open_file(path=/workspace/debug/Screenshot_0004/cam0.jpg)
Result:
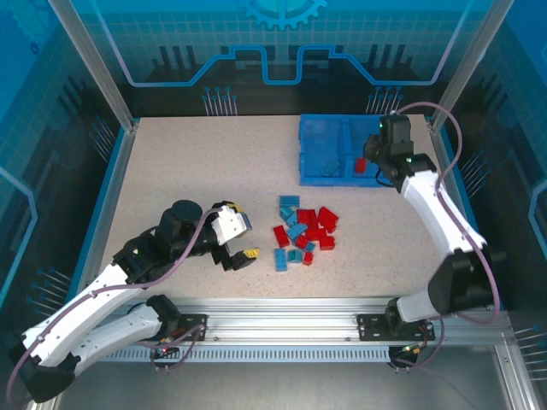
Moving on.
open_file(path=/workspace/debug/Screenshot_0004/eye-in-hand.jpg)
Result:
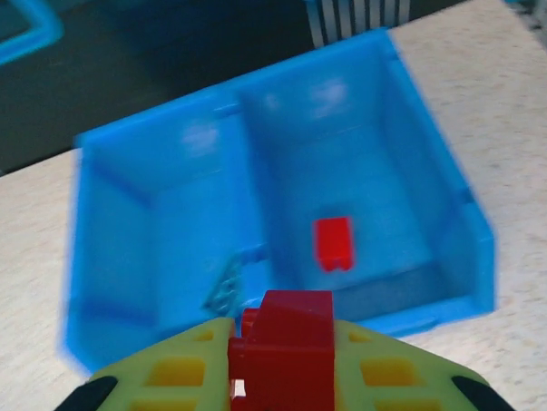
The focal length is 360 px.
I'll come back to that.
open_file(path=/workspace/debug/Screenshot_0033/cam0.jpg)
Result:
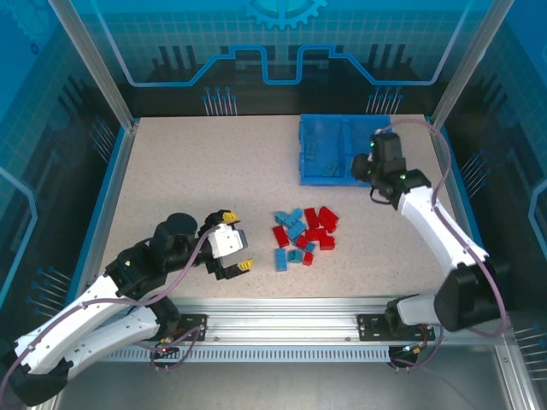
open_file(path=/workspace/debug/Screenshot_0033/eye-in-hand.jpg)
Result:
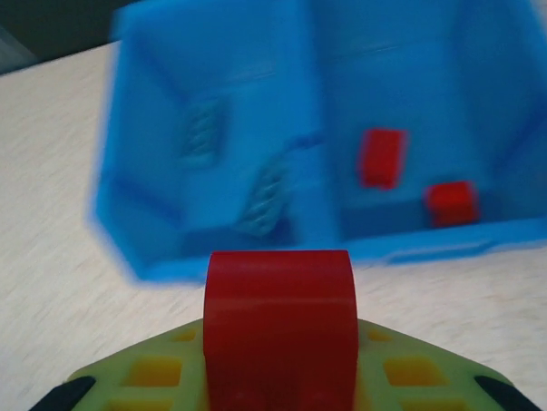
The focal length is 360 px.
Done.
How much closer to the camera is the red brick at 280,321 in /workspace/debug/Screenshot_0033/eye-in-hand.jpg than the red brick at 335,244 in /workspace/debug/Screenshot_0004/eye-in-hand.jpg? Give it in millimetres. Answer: 245 millimetres.
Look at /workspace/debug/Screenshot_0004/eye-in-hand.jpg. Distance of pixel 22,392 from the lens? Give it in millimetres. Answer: 369 millimetres.
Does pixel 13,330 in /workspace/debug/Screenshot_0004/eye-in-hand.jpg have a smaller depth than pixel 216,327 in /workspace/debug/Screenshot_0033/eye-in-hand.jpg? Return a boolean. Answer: False
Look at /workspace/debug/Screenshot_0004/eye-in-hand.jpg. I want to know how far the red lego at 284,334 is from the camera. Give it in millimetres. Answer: 81 millimetres.
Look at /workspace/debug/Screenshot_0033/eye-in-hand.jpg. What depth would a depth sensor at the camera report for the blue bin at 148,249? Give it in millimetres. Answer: 287 millimetres.
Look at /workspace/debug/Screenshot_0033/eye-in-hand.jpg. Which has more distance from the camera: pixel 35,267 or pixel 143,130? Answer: Pixel 35,267.
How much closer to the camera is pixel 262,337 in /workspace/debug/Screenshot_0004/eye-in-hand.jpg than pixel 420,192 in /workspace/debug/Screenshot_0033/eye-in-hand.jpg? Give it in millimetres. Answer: 220 millimetres.
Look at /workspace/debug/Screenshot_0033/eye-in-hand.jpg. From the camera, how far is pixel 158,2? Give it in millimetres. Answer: 308 millimetres.
